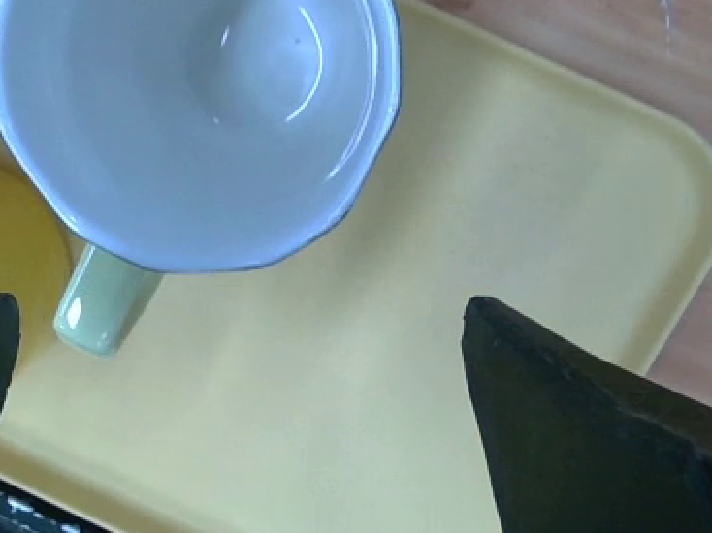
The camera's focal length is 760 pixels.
For someone standing in front of the camera and facing it, is the white cup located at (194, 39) to their right or left? right
If the image were rotated 180 degrees, which side would the white cup be on, left or right? right
